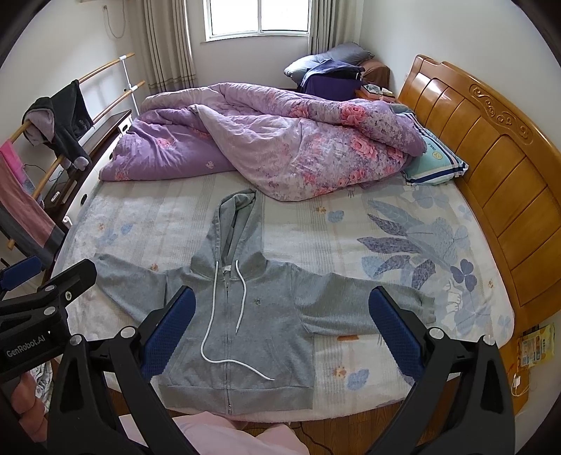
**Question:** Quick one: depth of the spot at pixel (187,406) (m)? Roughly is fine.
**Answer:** Around 0.43 meters.

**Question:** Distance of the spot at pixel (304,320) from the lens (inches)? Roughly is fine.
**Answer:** The depth is 23 inches.

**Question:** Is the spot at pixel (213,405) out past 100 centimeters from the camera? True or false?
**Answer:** false

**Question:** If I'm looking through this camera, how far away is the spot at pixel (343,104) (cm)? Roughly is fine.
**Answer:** 83 centimeters, roughly.

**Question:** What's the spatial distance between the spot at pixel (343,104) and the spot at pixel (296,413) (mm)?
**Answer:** roughly 1148 millimeters

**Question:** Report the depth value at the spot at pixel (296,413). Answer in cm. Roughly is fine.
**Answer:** The depth is 44 centimeters.

